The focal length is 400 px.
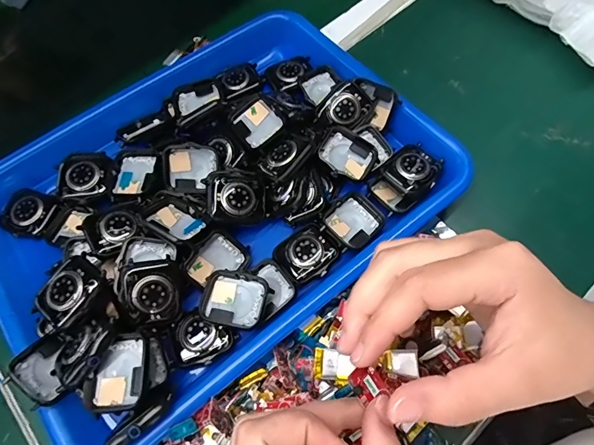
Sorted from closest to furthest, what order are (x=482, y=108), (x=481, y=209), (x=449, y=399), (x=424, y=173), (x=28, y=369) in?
(x=449, y=399) < (x=28, y=369) < (x=424, y=173) < (x=481, y=209) < (x=482, y=108)

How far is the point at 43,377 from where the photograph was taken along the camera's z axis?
0.24 m

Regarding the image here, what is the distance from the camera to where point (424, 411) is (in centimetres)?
15.0

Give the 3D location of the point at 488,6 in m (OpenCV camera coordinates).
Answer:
(0.196, -0.220, 0.408)

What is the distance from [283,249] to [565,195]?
0.23m

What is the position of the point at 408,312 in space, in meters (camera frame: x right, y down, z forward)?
(0.046, 0.037, 0.164)

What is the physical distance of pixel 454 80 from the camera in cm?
37.6

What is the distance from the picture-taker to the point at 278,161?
291 millimetres

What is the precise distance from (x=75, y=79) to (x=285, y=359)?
1.03 m

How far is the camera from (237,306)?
0.27 m

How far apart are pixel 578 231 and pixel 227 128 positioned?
0.28 metres

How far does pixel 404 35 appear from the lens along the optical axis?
16.08 inches

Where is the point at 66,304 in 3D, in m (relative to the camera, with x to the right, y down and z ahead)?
(-0.142, 0.051, 0.246)

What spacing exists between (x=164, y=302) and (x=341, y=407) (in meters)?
0.13

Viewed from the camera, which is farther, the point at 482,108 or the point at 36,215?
the point at 482,108

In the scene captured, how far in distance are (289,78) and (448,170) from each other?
0.521 feet

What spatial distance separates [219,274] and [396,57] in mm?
280

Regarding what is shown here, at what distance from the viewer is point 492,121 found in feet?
1.15

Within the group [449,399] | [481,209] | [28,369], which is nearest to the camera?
[449,399]

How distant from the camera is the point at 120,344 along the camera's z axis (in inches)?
9.44

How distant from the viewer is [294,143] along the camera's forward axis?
0.965 feet

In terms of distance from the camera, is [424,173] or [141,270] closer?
[141,270]

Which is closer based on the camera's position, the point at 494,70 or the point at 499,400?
the point at 499,400
